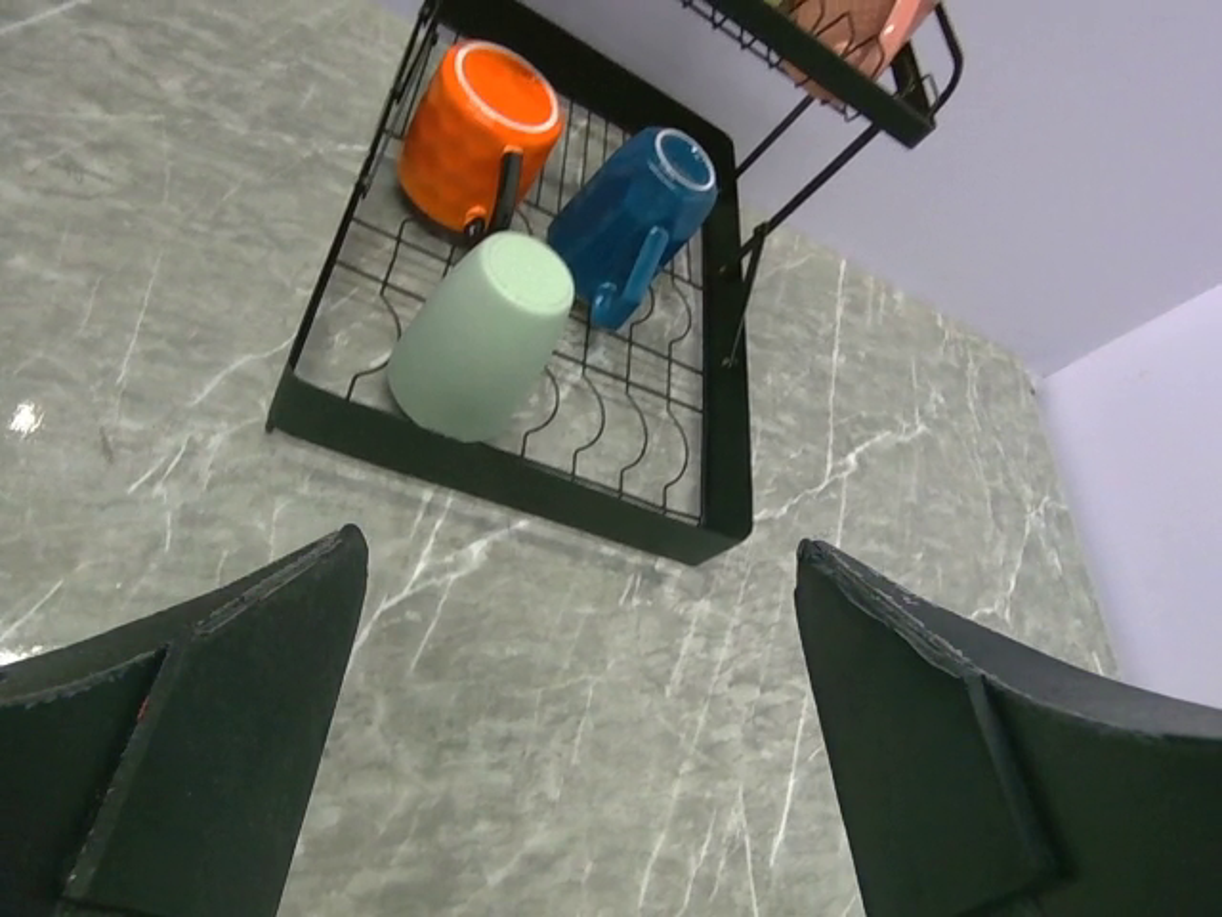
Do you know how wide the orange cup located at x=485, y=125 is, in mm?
82 mm
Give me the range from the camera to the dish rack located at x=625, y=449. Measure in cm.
53.3 cm
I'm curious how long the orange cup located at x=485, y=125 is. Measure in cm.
11.6 cm
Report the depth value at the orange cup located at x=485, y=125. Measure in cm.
43.6 cm
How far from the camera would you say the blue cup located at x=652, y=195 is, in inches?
18.4 in
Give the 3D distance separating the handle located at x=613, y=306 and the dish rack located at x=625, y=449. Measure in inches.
4.0 in
